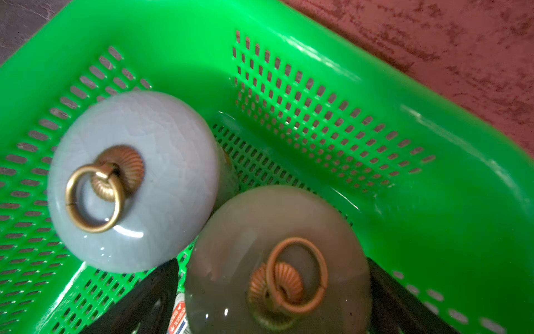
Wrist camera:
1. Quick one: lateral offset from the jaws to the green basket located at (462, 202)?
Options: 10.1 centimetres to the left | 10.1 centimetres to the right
10.1 centimetres to the right
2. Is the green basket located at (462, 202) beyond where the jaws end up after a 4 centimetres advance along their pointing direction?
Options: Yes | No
No
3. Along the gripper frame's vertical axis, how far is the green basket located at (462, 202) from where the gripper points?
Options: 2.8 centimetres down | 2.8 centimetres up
2.8 centimetres up
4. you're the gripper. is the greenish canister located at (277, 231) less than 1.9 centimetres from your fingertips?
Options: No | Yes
No
